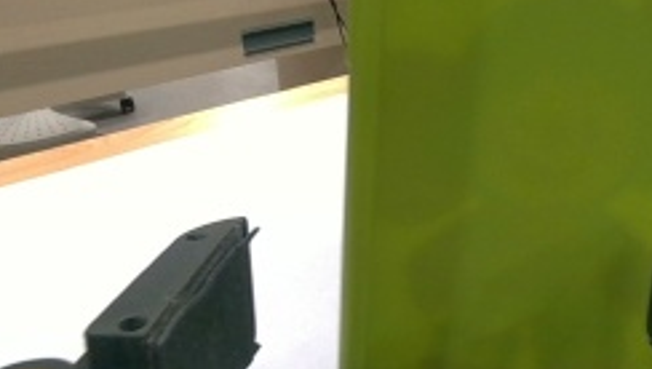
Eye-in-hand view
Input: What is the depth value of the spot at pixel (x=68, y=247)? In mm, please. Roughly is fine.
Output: 330
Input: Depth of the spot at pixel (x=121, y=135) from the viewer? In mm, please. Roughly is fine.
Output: 516
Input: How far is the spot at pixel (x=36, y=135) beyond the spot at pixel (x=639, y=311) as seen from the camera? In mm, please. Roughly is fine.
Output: 1667
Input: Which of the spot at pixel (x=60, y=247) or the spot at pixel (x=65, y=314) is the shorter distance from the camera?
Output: spot at pixel (x=65, y=314)
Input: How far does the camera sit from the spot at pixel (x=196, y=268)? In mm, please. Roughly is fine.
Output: 83
